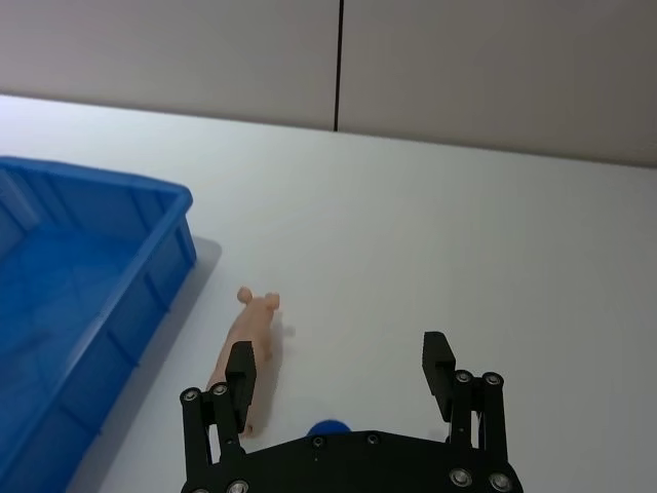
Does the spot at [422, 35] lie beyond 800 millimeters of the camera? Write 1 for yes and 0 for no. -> 0
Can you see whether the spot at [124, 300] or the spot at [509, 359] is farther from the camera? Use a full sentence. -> Ranking the spot at [124, 300] and the spot at [509, 359] by depth, the farther comes out as the spot at [509, 359].
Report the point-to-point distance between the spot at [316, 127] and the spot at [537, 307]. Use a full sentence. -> The spot at [316, 127] and the spot at [537, 307] are 321 millimeters apart.
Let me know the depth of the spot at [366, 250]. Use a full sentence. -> The z-distance from the camera to the spot at [366, 250] is 370 millimeters.
